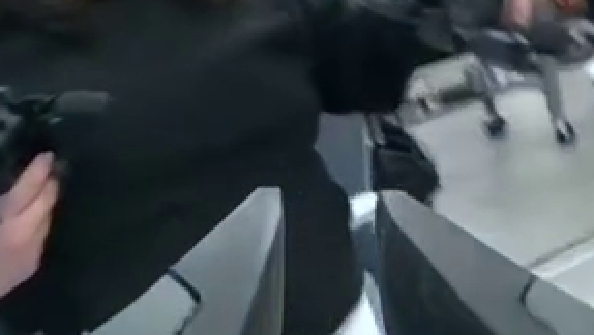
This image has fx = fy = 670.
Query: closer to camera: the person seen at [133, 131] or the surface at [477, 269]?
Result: the surface at [477, 269]
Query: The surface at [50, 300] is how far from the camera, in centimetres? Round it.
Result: 54 cm
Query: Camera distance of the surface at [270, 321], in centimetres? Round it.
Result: 9 cm
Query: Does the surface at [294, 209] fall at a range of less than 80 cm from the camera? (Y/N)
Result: Y
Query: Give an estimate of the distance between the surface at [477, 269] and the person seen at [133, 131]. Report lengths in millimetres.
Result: 500 mm
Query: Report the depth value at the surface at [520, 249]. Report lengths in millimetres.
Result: 3020 mm
